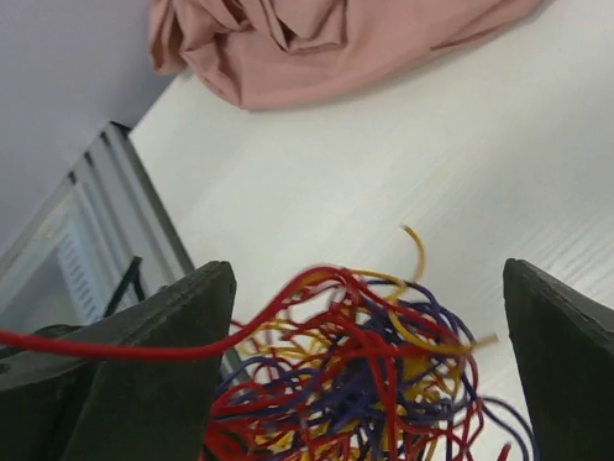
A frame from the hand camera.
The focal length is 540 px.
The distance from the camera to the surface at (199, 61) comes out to 0.466 m.
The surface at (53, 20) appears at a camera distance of 0.490 m.
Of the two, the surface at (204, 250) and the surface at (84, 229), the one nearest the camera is the surface at (204, 250).
